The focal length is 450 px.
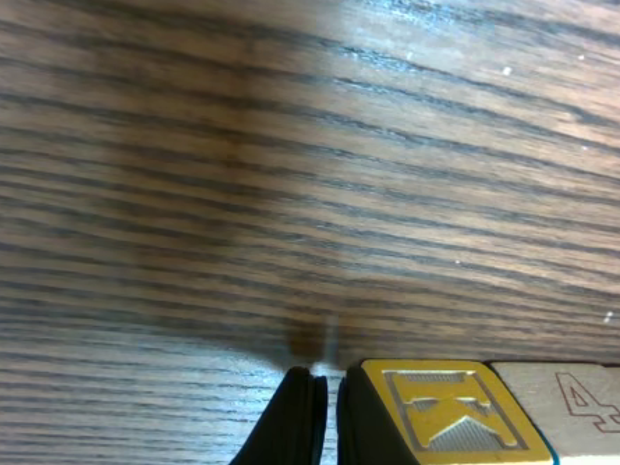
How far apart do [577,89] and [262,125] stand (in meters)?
0.061

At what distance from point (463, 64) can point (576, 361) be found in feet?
0.256

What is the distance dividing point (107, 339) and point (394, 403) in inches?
2.39

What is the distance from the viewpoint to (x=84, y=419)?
0.101 meters

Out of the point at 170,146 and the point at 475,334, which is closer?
the point at 170,146

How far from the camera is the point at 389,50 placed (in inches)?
3.14

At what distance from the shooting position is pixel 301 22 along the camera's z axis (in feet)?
0.252

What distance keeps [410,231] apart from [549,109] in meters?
0.036

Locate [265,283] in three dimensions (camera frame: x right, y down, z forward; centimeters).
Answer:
(-0.9, 1.0, 9.4)

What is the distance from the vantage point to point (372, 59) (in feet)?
0.262

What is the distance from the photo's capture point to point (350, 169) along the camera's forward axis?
0.087m

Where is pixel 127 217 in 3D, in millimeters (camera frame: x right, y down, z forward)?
(-34, -3, 86)

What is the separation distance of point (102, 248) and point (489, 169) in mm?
77

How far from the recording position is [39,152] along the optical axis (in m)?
0.080

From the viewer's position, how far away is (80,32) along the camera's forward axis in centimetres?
7.4

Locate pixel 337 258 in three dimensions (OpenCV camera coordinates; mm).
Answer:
(6, 5, 93)

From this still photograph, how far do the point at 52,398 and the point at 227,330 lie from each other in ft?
0.136

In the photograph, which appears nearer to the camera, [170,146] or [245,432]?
[170,146]

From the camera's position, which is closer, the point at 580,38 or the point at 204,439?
the point at 580,38

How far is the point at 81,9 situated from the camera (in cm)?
7.3

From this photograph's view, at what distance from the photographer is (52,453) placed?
0.104 m
